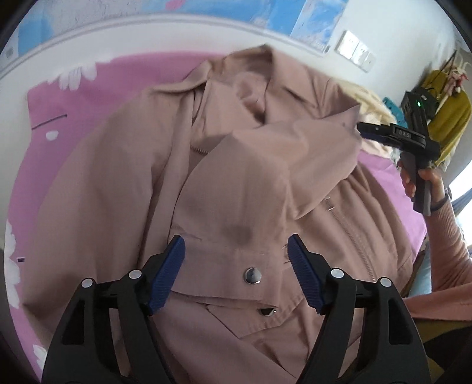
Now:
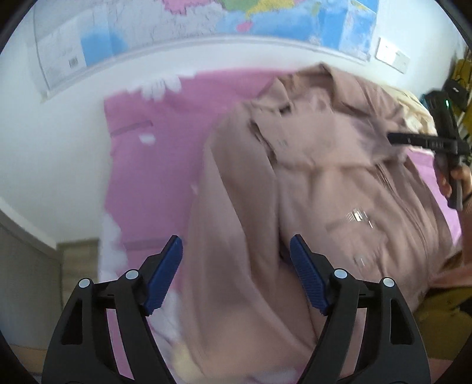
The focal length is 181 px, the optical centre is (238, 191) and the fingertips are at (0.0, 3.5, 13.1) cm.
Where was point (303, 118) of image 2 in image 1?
[219, 99]
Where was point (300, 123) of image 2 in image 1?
[214, 104]
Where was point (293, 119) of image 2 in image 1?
[205, 99]
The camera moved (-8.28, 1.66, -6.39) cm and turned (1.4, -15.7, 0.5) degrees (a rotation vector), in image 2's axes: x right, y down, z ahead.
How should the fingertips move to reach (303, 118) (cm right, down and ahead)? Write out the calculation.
Same point in image 1: (219, 99)
Lens distortion: too large to triangulate
Depth: about 29.4 cm
Right of the camera: about 11.9 cm
Down from the camera: about -13.4 cm
From the fingertips = (right, down, depth) - fingertips = (11.9, -13.4, 29.4) - (0.0, 3.5, 13.1) = (11.9, -16.9, 16.3) cm
If I closed now, would that point be between the fingertips? no
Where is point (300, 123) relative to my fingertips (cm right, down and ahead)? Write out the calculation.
Same point in image 1: (214, 104)
Lens distortion: too large to triangulate
Depth: about 28.8 cm
Right of the camera: about 10.9 cm
Down from the camera: about -11.9 cm
From the fingertips = (right, down, depth) - fingertips = (10.9, -11.9, 28.8) - (0.0, 3.5, 13.1) = (10.9, -15.4, 15.7) cm
If I closed now, would that point be between the fingertips? no
